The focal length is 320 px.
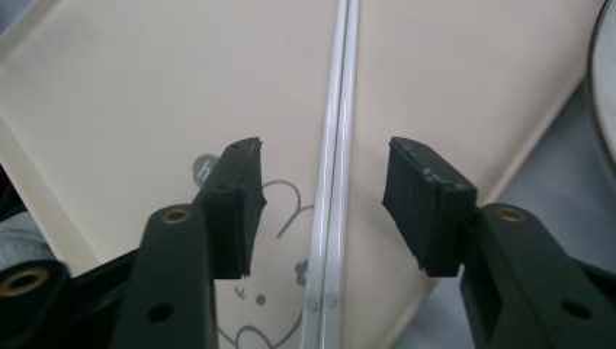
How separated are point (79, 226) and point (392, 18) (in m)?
0.210

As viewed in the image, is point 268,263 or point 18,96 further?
point 18,96

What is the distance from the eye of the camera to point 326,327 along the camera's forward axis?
0.396 feet

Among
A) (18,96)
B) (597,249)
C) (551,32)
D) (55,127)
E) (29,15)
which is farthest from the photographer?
(29,15)

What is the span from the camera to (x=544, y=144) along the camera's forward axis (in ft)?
0.392

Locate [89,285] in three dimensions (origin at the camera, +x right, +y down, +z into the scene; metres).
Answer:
(-0.046, 0.024, 0.066)

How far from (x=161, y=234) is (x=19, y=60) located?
1.053 ft

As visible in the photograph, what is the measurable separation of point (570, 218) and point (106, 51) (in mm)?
294

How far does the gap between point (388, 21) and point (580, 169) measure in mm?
107

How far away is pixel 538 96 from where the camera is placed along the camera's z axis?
0.403 feet

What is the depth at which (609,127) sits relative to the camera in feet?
0.302

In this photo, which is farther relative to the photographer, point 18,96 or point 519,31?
point 18,96

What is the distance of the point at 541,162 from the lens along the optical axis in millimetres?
118

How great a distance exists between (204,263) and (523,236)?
6.6 centimetres

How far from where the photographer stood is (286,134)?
15.7cm

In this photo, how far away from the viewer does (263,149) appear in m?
0.158

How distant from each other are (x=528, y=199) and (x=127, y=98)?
0.230 metres

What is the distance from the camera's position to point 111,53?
0.233 meters

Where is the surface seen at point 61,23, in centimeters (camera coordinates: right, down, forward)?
(-21.4, -13.1, 27.3)

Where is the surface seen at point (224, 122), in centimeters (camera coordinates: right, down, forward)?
(-4.5, -2.8, 17.3)

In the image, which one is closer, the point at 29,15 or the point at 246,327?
the point at 246,327

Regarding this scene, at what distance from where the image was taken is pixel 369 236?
12.7cm

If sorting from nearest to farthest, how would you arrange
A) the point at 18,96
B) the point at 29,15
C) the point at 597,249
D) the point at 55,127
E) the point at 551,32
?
the point at 597,249
the point at 551,32
the point at 55,127
the point at 18,96
the point at 29,15
